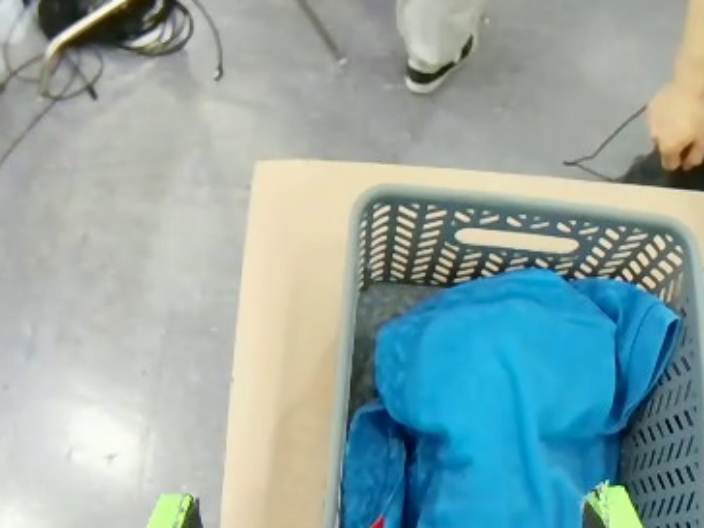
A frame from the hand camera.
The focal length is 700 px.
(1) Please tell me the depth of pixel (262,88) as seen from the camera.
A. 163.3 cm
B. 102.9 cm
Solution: A.
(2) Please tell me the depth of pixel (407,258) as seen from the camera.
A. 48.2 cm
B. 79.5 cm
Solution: A.
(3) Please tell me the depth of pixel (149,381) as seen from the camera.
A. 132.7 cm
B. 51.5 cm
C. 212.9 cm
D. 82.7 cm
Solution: A.
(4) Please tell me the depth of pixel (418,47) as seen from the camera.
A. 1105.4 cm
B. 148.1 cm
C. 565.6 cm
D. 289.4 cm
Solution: B.
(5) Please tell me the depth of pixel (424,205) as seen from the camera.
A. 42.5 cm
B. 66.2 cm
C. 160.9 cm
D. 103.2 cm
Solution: A.
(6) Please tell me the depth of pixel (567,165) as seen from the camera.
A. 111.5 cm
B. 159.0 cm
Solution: B.
